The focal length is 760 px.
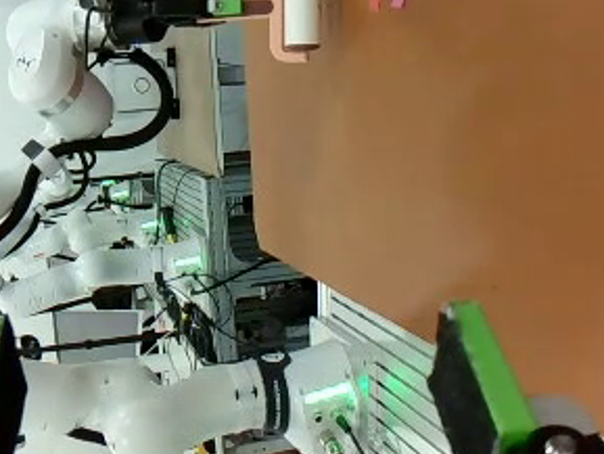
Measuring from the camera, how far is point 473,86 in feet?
2.19

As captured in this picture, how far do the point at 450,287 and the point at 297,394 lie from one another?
46.1 cm

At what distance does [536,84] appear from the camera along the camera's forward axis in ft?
1.90

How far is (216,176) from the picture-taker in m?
2.25

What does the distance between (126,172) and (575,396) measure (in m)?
3.08

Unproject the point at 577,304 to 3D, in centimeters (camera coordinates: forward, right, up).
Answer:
(56.0, 21.3, -6.3)

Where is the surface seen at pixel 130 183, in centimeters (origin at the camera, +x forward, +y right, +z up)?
(340.8, -78.4, 19.6)

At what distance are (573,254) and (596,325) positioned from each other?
0.06m

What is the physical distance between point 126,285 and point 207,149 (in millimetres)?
805

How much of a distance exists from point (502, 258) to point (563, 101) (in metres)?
0.16

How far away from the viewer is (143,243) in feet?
9.49

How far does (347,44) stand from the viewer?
0.92 metres

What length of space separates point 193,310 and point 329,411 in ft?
4.60

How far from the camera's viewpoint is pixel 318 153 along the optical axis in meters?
1.07

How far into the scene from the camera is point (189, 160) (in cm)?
254.0

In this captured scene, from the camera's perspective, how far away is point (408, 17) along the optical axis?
0.76 metres

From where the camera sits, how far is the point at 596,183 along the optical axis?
1.717ft

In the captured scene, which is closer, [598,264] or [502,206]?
[598,264]

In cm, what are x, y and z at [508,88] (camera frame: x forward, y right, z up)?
(61.5, 17.6, 11.3)
